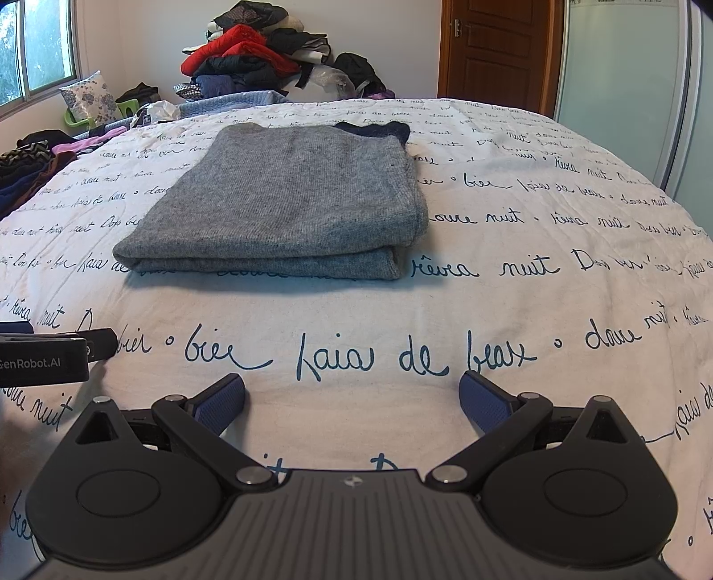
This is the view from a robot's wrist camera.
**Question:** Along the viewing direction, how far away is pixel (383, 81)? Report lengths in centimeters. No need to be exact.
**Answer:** 209

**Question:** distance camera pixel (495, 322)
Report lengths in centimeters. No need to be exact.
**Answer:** 16

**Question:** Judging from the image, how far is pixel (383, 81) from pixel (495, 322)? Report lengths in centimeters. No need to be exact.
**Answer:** 253

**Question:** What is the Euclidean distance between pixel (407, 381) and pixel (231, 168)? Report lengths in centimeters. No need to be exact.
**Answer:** 21

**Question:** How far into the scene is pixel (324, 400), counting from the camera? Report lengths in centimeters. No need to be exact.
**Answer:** 13

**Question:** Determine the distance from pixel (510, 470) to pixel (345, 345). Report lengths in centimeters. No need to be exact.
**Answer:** 11

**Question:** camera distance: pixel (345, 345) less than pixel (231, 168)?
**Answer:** yes

